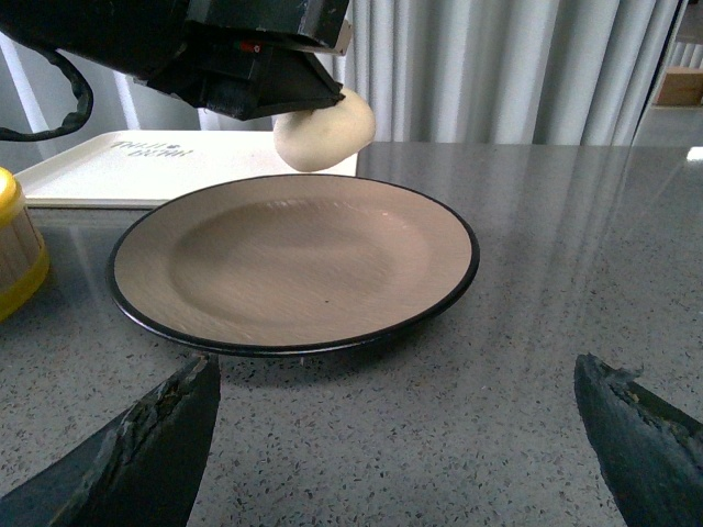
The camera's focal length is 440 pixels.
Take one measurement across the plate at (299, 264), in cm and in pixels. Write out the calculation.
True size ≈ 20.9 cm
Opposite edges: (109, 265), (477, 265)
Size in the image = 477 - 109 = 368 px
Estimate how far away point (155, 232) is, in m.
0.29
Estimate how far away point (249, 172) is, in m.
0.54
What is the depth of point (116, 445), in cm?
6.9
